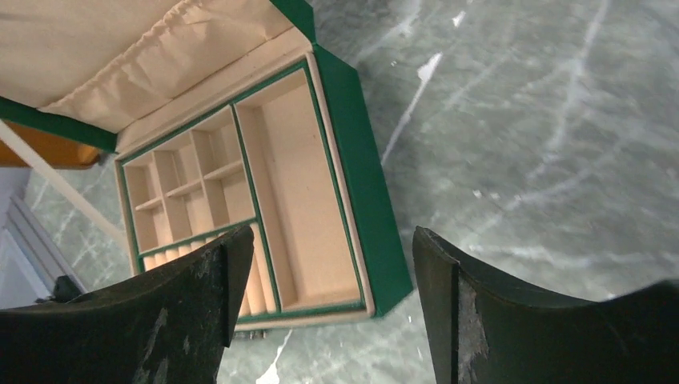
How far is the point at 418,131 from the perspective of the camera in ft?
0.805

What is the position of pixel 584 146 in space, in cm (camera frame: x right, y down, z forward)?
(13.8, -2.5, 20.0)

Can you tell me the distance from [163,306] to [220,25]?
0.631 ft

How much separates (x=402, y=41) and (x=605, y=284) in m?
0.201

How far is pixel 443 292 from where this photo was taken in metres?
0.101

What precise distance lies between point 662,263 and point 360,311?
6.49 inches

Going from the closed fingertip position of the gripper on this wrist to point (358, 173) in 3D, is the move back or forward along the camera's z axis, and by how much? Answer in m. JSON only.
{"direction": "forward", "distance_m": 0.069}

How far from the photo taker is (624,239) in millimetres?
192

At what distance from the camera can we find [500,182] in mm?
221

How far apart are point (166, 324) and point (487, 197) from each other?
0.655 feet

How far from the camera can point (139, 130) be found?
30.1cm

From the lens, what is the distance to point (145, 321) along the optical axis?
2.74 inches

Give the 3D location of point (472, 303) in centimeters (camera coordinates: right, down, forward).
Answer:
(2.9, 2.6, 7.9)

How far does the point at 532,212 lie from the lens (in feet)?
0.698

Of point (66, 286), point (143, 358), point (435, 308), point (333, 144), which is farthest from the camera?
point (66, 286)

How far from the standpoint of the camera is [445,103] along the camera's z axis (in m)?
0.236

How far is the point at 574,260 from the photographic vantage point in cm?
20.3

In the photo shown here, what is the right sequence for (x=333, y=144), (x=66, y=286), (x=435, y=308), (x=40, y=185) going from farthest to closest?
(x=40, y=185), (x=66, y=286), (x=333, y=144), (x=435, y=308)

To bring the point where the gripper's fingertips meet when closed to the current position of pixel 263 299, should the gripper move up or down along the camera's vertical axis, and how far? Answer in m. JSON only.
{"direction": "down", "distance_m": 0.059}

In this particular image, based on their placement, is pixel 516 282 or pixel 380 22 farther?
pixel 380 22

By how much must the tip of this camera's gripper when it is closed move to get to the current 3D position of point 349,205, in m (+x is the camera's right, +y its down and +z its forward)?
(0.008, -0.010, 0.055)

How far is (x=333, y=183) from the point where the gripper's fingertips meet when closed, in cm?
6.2

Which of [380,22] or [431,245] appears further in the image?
[380,22]

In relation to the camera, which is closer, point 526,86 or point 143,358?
point 143,358

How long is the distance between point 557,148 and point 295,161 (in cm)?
16.3

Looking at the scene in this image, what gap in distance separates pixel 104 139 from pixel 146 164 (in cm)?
4.3

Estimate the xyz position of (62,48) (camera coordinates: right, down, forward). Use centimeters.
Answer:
(-18.2, -9.1, 22.0)
